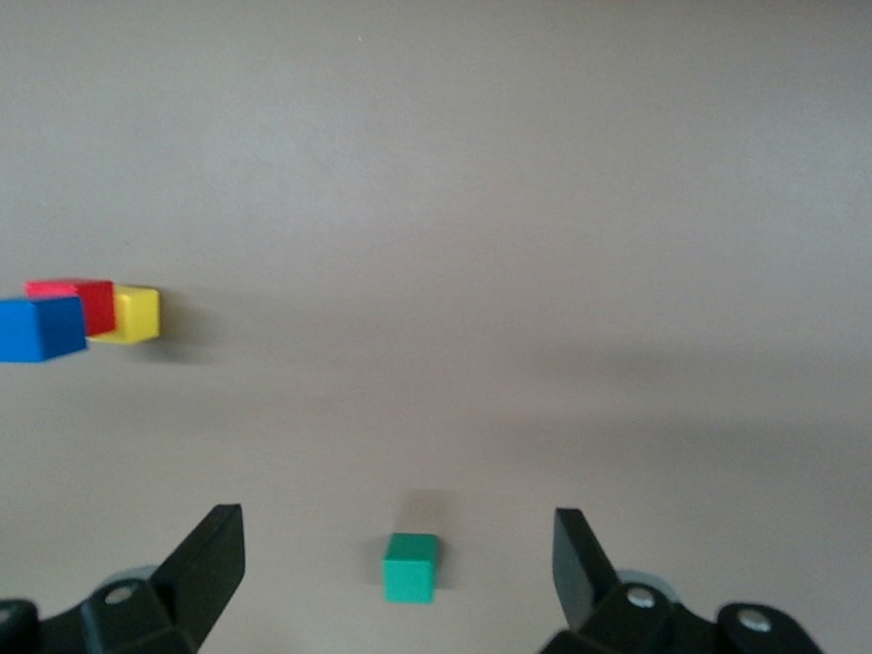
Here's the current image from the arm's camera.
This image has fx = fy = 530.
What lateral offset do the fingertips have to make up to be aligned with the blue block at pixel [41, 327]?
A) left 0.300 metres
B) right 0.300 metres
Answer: A)
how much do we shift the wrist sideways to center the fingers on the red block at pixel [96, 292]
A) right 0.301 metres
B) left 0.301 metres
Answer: B)
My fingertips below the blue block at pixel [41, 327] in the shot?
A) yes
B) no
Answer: A)
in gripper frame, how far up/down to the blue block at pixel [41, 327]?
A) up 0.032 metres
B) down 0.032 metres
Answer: A)
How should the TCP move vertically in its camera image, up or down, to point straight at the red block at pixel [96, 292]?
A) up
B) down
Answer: A)
